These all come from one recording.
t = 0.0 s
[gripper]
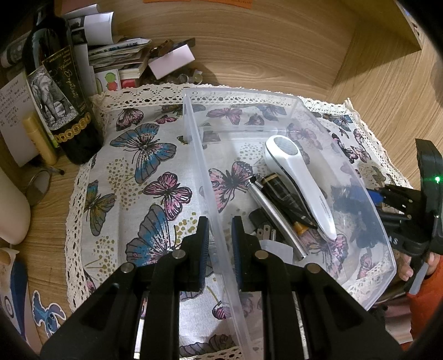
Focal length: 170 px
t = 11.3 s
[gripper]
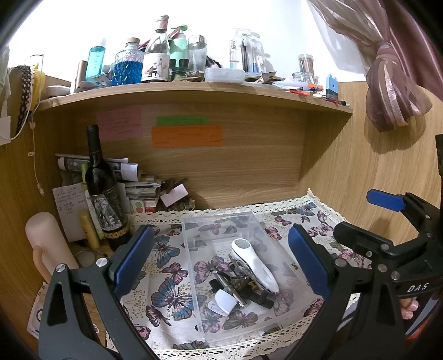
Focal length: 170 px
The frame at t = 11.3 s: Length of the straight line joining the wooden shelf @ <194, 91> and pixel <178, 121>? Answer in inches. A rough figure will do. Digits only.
8

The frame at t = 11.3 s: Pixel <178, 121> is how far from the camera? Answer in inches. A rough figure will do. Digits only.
18

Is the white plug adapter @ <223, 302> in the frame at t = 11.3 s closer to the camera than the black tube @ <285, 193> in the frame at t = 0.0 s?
no

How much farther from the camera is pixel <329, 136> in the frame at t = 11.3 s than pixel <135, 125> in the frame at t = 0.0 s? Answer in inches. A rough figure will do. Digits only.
9

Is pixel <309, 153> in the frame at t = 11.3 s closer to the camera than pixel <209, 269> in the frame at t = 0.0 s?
no

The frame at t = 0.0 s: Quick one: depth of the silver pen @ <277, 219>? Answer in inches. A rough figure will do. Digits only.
6

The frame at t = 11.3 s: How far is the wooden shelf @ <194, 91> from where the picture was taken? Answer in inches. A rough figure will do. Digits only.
10

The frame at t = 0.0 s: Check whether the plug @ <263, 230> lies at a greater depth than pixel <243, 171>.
no

